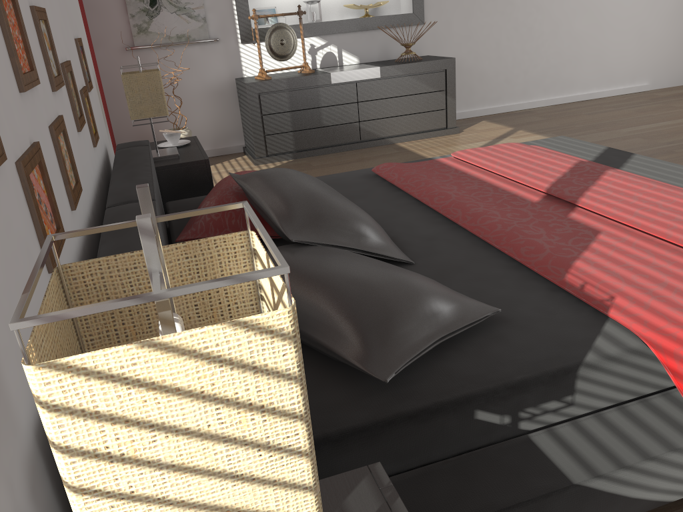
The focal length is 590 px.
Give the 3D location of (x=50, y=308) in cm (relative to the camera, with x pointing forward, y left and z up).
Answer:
(48, 23, -4)

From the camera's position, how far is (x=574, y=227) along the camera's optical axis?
1.87m

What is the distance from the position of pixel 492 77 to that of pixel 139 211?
15.1 ft

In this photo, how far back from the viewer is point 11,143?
971 mm

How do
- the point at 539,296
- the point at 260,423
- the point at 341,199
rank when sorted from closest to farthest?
the point at 260,423
the point at 539,296
the point at 341,199

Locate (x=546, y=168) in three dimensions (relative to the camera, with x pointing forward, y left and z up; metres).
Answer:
(2.44, -0.84, 0.36)

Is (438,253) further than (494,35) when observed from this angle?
No

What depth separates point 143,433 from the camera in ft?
1.35

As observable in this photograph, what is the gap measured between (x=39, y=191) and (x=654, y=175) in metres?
2.25

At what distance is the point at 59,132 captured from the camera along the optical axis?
4.58 ft

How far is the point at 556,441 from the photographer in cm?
120

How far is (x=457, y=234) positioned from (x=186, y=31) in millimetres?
3450

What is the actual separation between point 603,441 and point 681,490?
0.61ft

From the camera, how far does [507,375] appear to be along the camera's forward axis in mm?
1219

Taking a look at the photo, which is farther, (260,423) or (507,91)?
(507,91)

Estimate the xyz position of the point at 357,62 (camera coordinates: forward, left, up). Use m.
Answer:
(5.07, -0.14, 1.66)

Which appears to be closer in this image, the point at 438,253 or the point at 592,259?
the point at 592,259

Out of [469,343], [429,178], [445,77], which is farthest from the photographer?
[445,77]

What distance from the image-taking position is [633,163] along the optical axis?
258 centimetres

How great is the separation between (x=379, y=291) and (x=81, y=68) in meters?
1.65

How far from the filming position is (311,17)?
4953 millimetres

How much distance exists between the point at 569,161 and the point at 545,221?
2.30 feet

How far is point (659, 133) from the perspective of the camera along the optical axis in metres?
4.33
